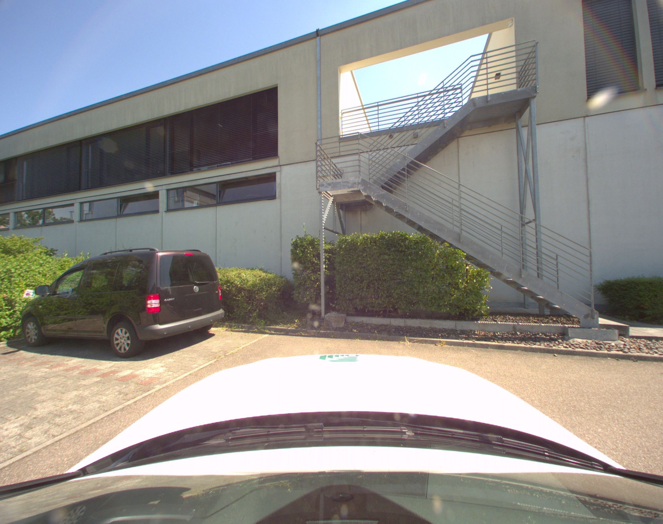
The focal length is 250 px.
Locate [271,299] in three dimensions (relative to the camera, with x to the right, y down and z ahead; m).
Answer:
(-1.63, 0.97, 6.27)

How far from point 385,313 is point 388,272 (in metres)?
1.32

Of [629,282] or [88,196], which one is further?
[88,196]

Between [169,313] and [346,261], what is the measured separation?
11.6 ft

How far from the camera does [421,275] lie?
514cm

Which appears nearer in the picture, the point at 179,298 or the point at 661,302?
the point at 179,298

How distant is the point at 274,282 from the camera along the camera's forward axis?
21.6 feet

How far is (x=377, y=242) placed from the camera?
18.0 feet

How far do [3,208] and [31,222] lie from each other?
145 centimetres

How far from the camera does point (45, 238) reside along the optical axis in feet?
42.9

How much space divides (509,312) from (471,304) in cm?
159

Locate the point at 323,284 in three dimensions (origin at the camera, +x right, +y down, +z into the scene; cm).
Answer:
(-31, 57, 599)

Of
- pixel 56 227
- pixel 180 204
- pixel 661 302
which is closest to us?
pixel 661 302

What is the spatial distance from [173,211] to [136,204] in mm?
3110

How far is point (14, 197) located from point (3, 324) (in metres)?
15.1

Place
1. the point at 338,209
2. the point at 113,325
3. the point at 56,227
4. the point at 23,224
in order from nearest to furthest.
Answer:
the point at 113,325, the point at 338,209, the point at 56,227, the point at 23,224

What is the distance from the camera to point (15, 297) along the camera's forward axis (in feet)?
18.6

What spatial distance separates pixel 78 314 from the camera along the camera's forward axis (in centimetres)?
456

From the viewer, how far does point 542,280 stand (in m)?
5.60

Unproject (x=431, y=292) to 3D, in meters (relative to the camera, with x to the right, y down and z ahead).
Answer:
(1.97, 0.65, 5.12)

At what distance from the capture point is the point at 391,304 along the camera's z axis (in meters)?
5.46

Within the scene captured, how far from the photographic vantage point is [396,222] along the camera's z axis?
7.63 metres

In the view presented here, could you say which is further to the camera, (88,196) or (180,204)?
(88,196)
